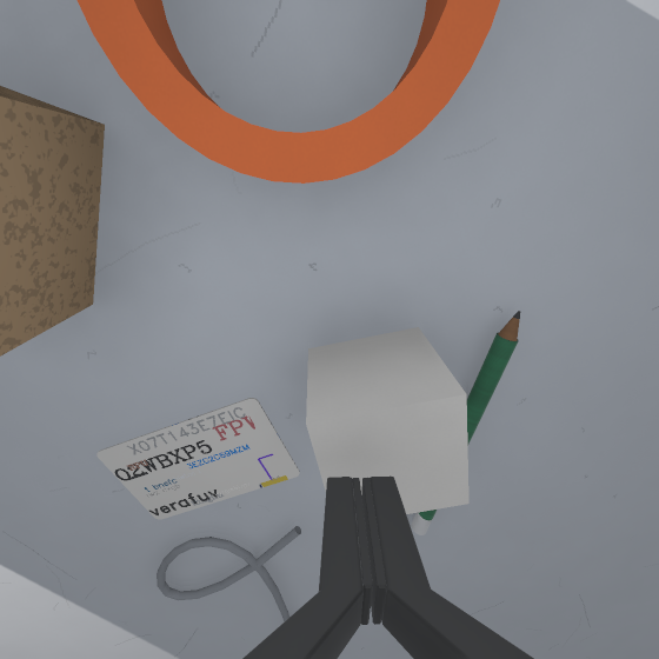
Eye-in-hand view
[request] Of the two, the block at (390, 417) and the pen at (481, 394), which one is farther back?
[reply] the pen
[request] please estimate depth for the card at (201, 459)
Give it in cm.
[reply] 16.2 centimeters
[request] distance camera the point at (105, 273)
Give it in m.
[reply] 0.123 meters
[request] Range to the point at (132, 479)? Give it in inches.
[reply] 6.5 inches
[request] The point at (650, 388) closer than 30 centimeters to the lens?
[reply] yes
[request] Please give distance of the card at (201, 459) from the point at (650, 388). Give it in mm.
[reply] 222 millimeters
